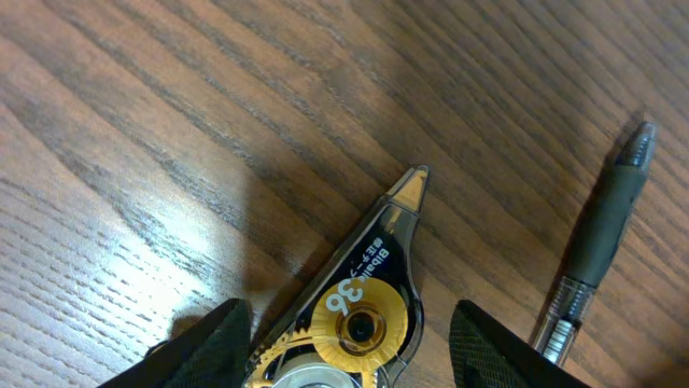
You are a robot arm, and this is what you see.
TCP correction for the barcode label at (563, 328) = Right 7 cm and down 2 cm
